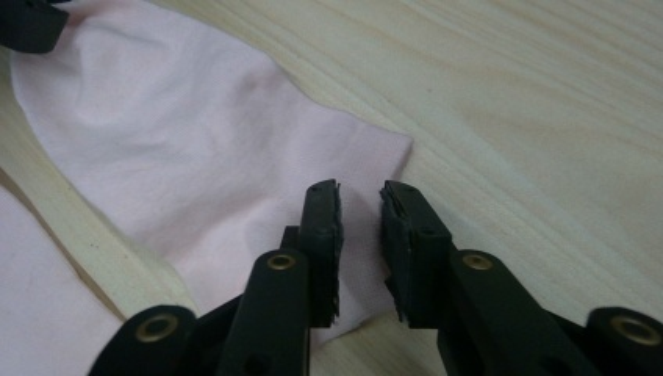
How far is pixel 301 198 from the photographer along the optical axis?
4.00 inches

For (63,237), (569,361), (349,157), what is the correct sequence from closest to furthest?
(569,361), (349,157), (63,237)

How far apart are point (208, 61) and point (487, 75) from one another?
108 mm

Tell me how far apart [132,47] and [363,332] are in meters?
0.143

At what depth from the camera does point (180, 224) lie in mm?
100

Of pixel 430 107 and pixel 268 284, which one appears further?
pixel 430 107

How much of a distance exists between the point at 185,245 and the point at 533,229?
4.41 inches

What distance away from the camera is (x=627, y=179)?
0.380ft

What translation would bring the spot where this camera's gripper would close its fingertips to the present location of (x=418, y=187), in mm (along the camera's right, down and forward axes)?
(22, -7, 9)

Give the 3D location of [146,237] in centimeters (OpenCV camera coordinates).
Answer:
(-5.7, 1.5, 10.5)

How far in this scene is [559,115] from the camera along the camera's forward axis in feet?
0.409

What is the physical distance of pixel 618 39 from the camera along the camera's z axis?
131 millimetres

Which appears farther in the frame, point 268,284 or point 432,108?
point 432,108

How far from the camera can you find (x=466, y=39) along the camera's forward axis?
0.451 feet

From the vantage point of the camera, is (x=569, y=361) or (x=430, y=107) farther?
(x=430, y=107)

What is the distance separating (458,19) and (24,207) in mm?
191

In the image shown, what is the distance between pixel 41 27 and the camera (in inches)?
5.35

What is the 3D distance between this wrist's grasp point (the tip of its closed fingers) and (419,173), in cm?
2.8

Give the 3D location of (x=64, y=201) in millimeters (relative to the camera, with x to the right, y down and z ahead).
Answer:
(-105, 5, 133)

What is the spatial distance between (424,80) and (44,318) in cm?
16.5

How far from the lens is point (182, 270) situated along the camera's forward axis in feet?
0.330

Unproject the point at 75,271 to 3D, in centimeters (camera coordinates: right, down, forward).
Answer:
(-9.4, 3.1, 12.4)

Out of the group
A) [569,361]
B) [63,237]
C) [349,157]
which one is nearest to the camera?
[569,361]

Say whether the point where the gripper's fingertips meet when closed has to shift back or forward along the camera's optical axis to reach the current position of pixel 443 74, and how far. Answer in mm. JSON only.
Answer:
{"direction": "forward", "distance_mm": 21}

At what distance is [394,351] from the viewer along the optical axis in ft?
0.350

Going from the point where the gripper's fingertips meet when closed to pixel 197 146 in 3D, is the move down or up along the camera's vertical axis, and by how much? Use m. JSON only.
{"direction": "up", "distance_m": 0.020}

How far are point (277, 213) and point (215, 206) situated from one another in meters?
0.019
